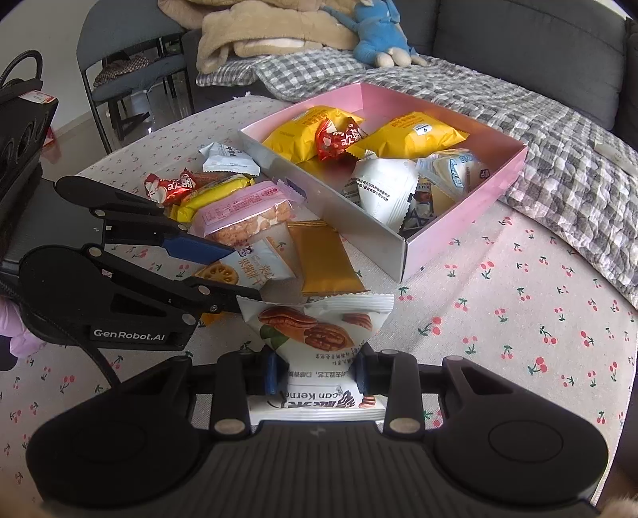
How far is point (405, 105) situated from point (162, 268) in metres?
0.339

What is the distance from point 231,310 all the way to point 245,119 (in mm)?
421

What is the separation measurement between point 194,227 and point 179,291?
0.383ft

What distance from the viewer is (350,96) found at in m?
0.370

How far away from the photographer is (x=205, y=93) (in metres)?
0.870

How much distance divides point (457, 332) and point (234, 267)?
16.0cm

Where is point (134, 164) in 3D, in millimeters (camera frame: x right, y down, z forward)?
(-298, -174, 398)

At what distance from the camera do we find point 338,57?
0.597 meters

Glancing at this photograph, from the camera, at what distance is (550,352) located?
16.1cm

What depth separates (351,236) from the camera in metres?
0.227

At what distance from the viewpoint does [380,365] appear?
9.9cm

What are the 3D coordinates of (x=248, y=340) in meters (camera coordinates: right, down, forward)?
(-0.044, 0.045, 0.185)

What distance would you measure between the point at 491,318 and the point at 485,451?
17.2cm

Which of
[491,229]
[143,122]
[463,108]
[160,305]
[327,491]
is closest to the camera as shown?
[327,491]

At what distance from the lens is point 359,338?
0.118 meters

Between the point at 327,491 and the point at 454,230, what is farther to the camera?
the point at 454,230

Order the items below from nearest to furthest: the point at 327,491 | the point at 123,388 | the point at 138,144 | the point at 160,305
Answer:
the point at 327,491 → the point at 123,388 → the point at 160,305 → the point at 138,144

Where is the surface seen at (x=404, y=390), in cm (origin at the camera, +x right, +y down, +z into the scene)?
(2.4, 3.2, 7.2)

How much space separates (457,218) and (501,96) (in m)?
0.445

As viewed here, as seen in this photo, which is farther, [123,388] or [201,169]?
[201,169]

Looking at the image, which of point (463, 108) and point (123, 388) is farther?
point (463, 108)

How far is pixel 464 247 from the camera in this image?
0.767 feet

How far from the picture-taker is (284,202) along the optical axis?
0.244 meters
